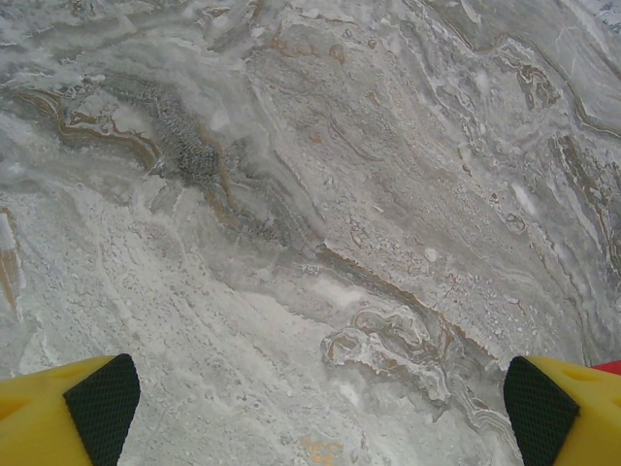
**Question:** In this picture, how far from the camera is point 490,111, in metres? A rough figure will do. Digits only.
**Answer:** 0.33

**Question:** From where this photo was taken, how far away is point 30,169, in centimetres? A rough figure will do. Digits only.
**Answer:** 20

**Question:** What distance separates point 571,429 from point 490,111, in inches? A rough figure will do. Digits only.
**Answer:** 13

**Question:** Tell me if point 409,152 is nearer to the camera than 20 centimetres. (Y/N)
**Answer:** N

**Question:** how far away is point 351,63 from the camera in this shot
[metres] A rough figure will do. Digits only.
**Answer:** 0.29

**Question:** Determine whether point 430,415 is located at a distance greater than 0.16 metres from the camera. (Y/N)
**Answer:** Y

